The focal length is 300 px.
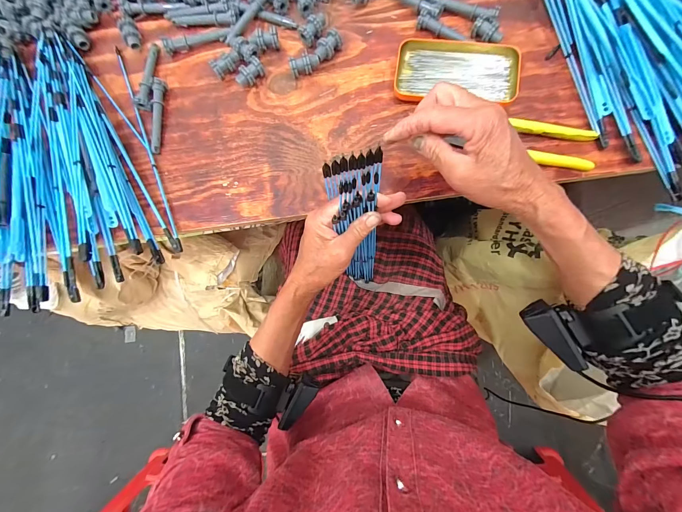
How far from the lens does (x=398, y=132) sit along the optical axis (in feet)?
0.88

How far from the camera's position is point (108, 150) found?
389 millimetres

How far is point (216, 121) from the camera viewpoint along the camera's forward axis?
1.311ft

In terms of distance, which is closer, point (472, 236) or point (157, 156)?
point (157, 156)

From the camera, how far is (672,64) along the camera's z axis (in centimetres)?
33.1

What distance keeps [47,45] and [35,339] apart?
50.96 inches

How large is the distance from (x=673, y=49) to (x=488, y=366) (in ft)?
3.16

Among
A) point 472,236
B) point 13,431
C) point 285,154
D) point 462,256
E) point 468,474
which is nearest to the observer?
point 468,474

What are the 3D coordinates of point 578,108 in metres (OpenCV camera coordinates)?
(0.288, -0.179, 0.364)

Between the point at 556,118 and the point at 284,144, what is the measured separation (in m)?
0.34

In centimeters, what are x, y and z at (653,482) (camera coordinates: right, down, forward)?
(21.7, 15.7, 20.8)

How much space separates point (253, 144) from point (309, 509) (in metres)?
0.39

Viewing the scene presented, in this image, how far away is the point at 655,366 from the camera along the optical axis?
240 mm

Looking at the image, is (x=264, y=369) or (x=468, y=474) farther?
(x=264, y=369)

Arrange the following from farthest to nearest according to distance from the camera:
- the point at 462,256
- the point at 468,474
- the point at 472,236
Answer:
the point at 472,236
the point at 462,256
the point at 468,474

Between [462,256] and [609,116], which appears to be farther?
[462,256]

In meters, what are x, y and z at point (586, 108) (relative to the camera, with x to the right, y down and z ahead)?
(0.295, -0.178, 0.361)

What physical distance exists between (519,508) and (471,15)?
0.52 metres

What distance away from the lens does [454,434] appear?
0.999ft

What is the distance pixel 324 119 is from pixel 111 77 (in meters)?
0.32

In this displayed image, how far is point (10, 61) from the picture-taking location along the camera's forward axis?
16.02 inches

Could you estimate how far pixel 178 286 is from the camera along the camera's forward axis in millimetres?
790

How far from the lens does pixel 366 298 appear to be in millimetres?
558
